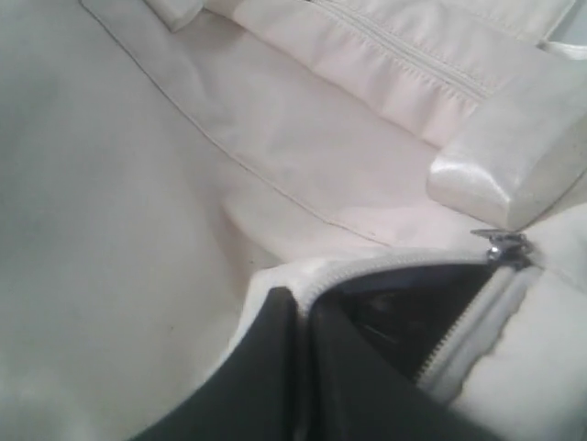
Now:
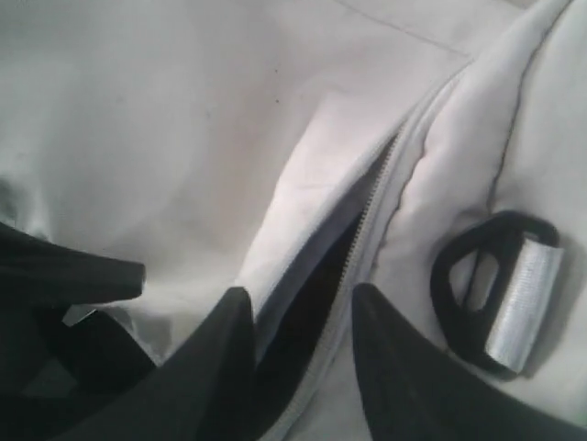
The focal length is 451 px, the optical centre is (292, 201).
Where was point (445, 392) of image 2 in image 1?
on the gripper
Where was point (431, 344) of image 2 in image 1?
on the gripper
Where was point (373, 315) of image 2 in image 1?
on the gripper
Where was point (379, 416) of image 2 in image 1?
on the gripper
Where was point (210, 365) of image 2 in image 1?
on the gripper
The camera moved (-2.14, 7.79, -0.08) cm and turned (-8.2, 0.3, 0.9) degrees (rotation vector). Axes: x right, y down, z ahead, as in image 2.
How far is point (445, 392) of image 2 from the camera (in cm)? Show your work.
Same point in image 1: it moves with the camera, so can't triangulate
Depth ≈ 7.0 cm
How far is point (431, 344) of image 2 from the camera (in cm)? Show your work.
Same point in image 1: it moves with the camera, so can't triangulate
Depth ≈ 8.7 cm
